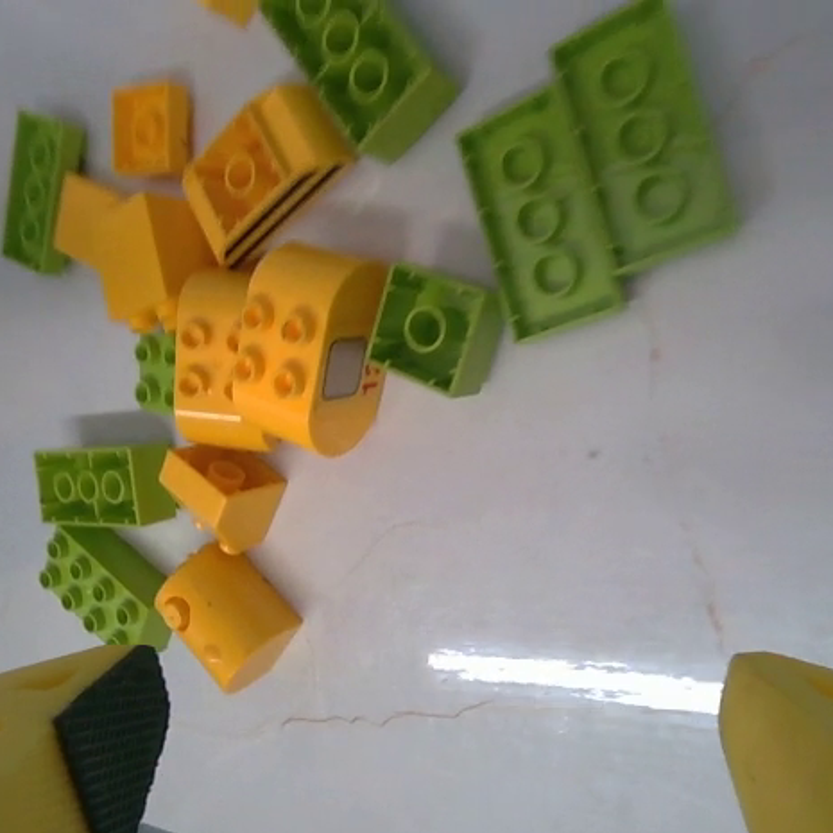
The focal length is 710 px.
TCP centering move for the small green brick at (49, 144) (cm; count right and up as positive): [-16.3, 4.8]
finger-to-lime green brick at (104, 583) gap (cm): 23.8
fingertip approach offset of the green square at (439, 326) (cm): 13.3
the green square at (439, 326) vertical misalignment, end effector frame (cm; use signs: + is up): 0.5
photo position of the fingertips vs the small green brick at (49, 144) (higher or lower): lower
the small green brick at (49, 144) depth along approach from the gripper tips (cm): 24.4
